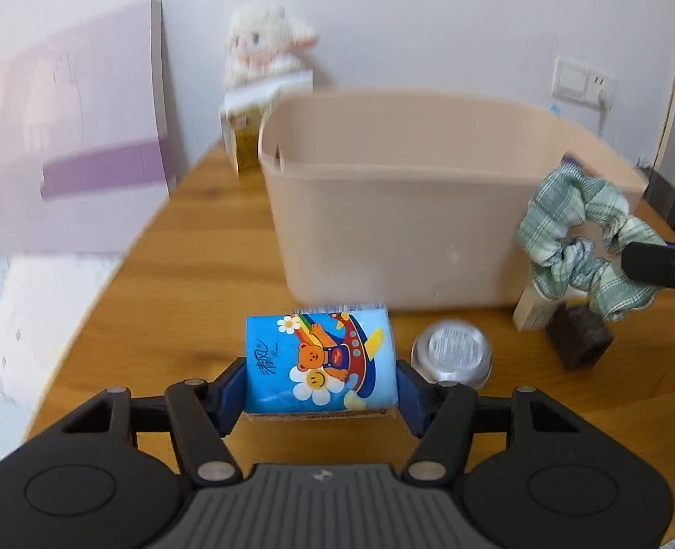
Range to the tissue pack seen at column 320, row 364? Approx. 13.8cm
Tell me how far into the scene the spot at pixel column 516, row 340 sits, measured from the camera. Approx. 23.9cm
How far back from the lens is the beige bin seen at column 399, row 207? Approx. 18.5cm
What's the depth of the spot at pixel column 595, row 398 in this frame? Approx. 19.5cm
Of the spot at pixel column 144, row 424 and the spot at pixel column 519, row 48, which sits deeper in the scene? The spot at pixel column 519, row 48
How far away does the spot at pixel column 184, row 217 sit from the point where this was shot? Approx. 37.3cm
